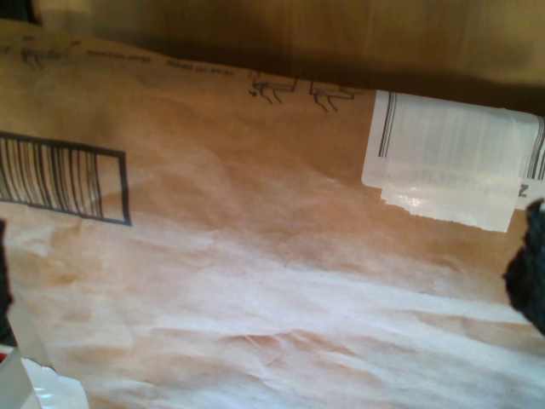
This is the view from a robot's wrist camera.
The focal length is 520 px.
### Compute the depth of the point at [251, 115] in camera coordinates. I need it in m. Number only.
0.201

### How far back from the lens is the point at [224, 82] in m? Number only.
0.203

### Looking at this photo, is the point at [393, 342] or the point at [311, 106] farther from where the picture was taken?
point at [393, 342]

### In terms of distance to the camera, which is greater: the point at [320, 151] or the point at [494, 102]?
point at [494, 102]

### Estimate the camera's range to the point at [253, 309]. I need it in m. Number only.
0.268

